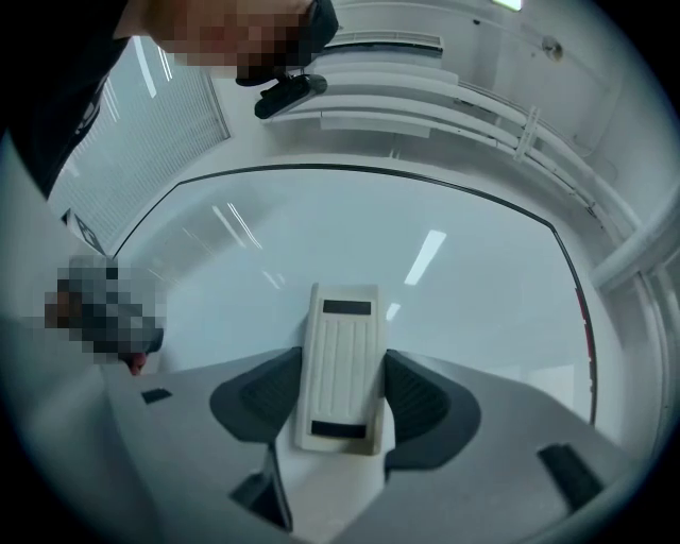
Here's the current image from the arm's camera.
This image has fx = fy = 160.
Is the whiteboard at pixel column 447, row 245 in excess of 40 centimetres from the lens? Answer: No
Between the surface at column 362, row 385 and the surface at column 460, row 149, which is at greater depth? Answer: Of the pair the surface at column 362, row 385 and the surface at column 460, row 149, the one farther out is the surface at column 460, row 149.
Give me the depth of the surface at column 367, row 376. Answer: The surface at column 367, row 376 is at a depth of 8 centimetres.
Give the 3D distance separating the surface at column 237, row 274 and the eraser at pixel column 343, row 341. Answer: Taking depth into account, the surface at column 237, row 274 and the eraser at pixel column 343, row 341 are 15 centimetres apart.
